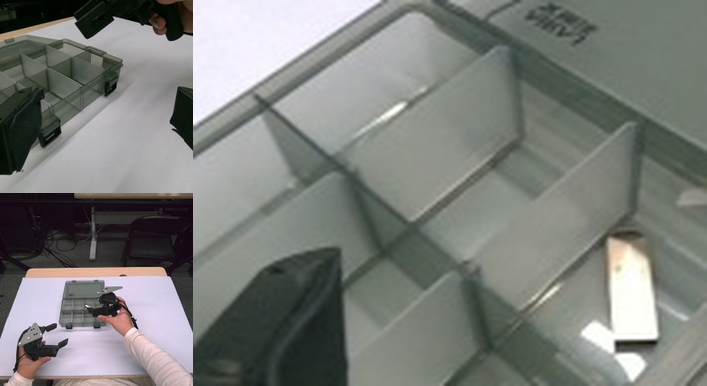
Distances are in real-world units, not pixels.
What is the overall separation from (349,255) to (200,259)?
0.181 feet

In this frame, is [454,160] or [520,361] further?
[454,160]

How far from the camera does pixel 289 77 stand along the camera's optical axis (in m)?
0.227

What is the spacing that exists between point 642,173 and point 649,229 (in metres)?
0.019

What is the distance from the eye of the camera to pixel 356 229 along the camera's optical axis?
0.695 ft

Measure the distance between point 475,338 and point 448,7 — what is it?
10.9 centimetres

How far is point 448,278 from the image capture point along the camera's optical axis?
0.542 feet

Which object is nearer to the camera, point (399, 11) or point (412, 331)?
point (412, 331)

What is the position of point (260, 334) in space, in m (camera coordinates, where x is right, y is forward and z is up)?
(-0.018, 0.068, -0.014)

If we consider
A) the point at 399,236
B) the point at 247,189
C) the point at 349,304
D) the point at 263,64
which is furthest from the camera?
the point at 263,64

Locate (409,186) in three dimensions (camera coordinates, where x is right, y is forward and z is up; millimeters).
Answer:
(-12, 221, 2)

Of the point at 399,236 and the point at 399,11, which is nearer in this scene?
the point at 399,236

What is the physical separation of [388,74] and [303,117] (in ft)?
0.113

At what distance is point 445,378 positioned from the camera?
0.190 m

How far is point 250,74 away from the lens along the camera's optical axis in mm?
294

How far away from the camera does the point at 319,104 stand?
237mm

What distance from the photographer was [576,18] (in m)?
0.266

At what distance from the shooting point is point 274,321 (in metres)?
0.071

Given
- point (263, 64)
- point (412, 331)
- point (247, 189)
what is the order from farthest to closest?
point (263, 64), point (247, 189), point (412, 331)

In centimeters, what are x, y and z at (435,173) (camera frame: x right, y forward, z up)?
(-0.4, 22.6, 0.6)

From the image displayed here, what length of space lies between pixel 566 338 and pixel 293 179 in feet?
0.361

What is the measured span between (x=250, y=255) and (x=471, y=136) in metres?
0.078

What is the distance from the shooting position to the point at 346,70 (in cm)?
23.8
